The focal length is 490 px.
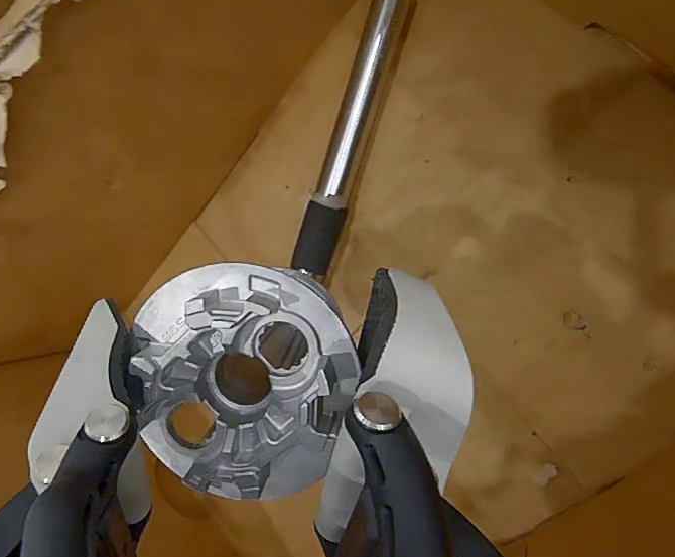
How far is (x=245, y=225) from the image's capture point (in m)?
0.252

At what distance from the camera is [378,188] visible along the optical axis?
0.223 metres

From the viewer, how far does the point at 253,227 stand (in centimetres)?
25.1

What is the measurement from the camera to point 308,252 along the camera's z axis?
0.719 ft

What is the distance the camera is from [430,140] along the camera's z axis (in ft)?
0.692

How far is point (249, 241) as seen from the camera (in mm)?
253

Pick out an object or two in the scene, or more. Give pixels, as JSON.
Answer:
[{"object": "steel rod", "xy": [359, 76]}, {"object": "metal disc", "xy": [240, 428]}]

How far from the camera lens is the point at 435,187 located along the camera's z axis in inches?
8.36

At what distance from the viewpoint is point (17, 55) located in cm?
12.4
